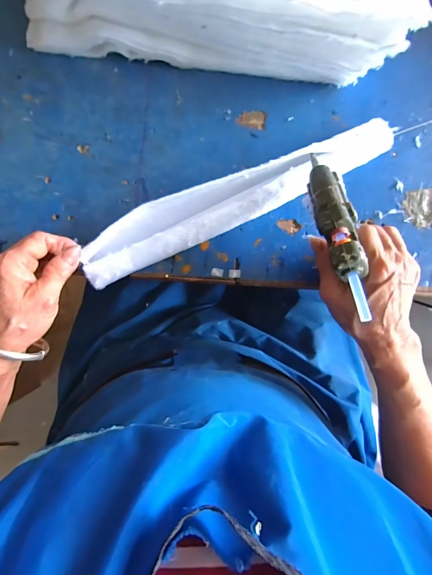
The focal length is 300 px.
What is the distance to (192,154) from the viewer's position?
0.322 meters

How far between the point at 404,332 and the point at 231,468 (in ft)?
0.641

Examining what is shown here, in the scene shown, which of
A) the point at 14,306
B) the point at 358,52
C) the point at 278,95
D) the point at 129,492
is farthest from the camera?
the point at 278,95

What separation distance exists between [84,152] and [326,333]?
0.353 metres

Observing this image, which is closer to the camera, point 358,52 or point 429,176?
point 358,52

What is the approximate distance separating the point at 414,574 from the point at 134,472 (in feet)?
0.511

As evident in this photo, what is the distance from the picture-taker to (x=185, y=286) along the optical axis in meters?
0.431

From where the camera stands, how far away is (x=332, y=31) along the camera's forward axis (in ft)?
0.860

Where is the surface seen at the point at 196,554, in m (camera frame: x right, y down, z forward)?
(-0.010, 0.132, 0.147)

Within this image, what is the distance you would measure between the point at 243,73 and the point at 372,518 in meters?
0.395

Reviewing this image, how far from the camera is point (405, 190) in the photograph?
1.064 ft

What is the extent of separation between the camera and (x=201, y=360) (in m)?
0.332

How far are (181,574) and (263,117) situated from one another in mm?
374

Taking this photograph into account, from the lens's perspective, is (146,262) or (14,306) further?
(146,262)

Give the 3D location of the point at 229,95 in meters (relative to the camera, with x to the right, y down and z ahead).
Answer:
(0.015, -0.207, 0.321)

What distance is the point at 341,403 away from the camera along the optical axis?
1.167 feet

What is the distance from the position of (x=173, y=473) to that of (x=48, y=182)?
0.994 ft

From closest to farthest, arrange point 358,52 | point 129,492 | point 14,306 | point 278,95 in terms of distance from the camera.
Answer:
1. point 129,492
2. point 14,306
3. point 358,52
4. point 278,95

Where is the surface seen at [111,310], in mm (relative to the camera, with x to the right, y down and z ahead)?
(-143, 32, 408)

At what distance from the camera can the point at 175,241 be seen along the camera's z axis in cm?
29.7

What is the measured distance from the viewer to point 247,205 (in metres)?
0.299

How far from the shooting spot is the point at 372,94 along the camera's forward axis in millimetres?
325

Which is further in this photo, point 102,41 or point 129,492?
point 102,41
